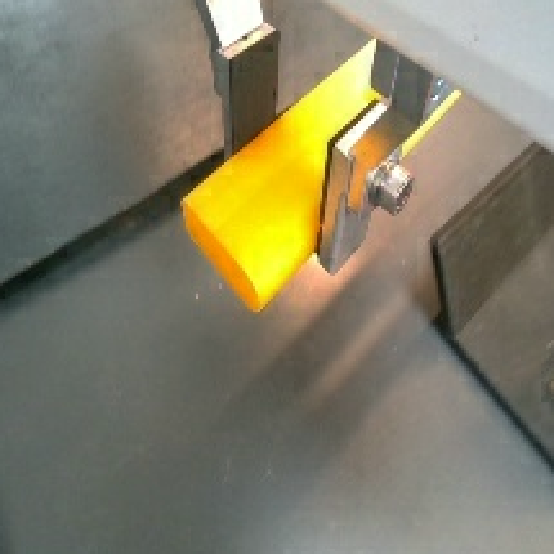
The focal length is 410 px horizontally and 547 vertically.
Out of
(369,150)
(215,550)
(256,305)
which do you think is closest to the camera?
(369,150)

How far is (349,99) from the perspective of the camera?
0.165 meters

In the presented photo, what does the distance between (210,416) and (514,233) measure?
0.177 meters

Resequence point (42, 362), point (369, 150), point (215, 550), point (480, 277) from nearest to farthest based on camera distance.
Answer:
point (369, 150) < point (215, 550) < point (42, 362) < point (480, 277)

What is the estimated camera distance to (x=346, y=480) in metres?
0.175

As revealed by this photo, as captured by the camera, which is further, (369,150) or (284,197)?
(284,197)

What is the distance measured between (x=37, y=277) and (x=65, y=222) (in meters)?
0.027

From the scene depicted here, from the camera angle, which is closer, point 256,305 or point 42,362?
point 256,305

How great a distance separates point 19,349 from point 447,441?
0.673ft

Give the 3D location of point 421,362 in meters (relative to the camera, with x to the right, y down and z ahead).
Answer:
(0.072, 0.032, 0.204)

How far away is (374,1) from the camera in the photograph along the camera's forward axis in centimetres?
7.2

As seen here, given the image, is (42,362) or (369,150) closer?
(369,150)

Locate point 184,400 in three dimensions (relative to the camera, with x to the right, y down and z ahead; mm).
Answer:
(-43, 43, 186)

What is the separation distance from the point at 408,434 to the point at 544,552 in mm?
62

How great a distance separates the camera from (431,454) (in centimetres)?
18.3

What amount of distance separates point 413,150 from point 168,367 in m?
0.192

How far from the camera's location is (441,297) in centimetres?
20.0

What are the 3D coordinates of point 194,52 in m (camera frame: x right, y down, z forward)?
(-0.049, -0.099, 0.236)

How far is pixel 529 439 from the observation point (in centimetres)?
19.0

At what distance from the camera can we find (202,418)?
0.182 m

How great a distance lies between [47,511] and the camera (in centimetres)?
16.0

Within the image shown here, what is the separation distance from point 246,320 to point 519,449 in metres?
0.136

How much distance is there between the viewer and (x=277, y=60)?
0.145 metres
